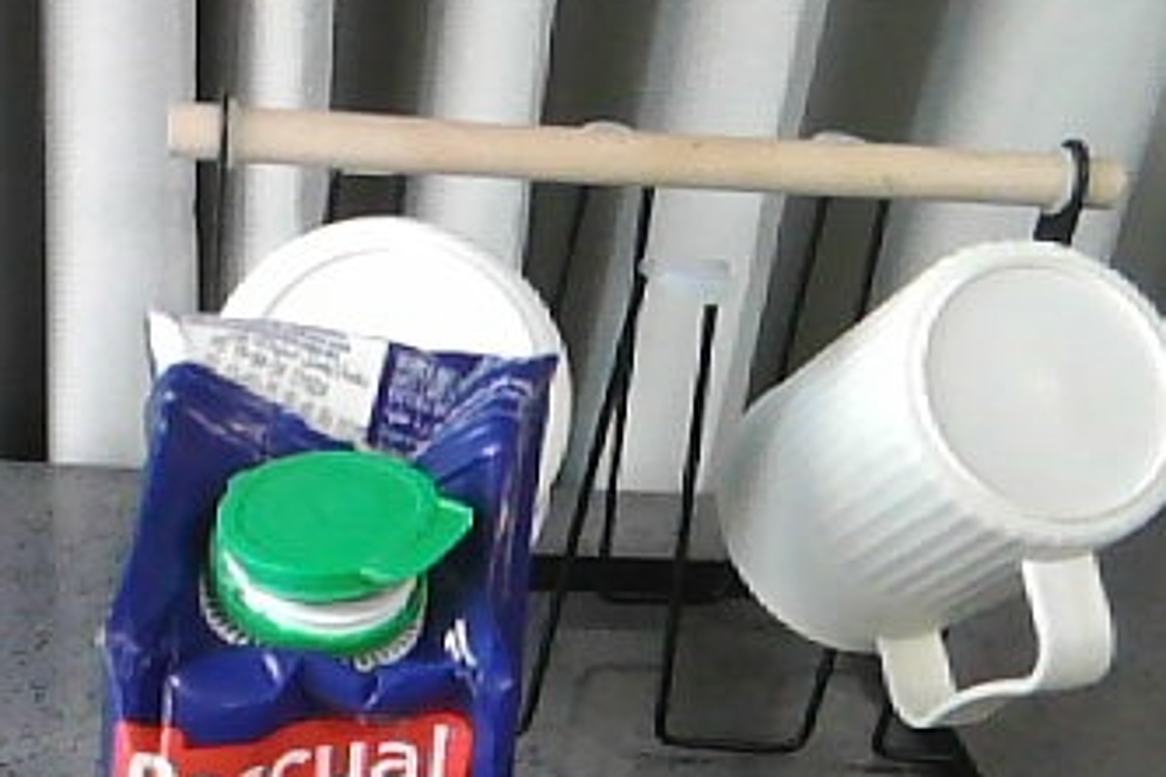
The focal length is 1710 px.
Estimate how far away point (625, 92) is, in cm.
59.0
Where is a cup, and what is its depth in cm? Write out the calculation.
Position in the image: (999, 425)
Endpoints: (857, 327), (1113, 655)
Apparent size = sqrt((1113 - 857)^2 + (655 - 327)^2) = 416 px
Actual size ≈ 9.5 cm
Distance = focal length * actual size / apparent size = 1710 * 9.5 / 416 = 39.1 cm
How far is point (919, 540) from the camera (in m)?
0.402
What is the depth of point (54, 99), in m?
0.568
